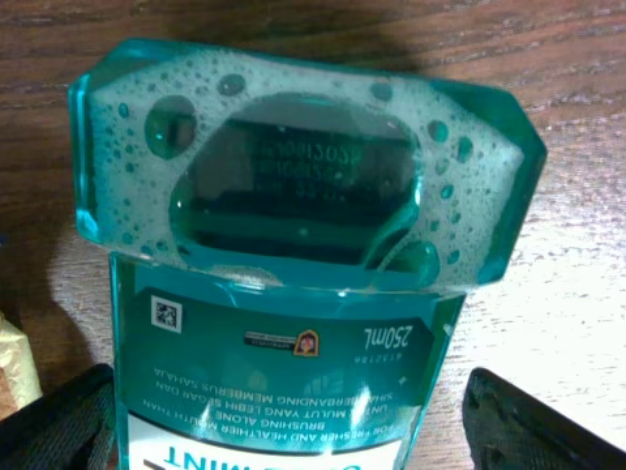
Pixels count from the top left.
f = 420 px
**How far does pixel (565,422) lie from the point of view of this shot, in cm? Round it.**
7

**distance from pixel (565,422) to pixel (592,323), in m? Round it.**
0.06

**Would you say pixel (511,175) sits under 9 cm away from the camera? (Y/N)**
Y

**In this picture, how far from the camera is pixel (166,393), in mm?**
75

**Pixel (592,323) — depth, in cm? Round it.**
12

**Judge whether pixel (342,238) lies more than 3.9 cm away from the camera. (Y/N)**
Y

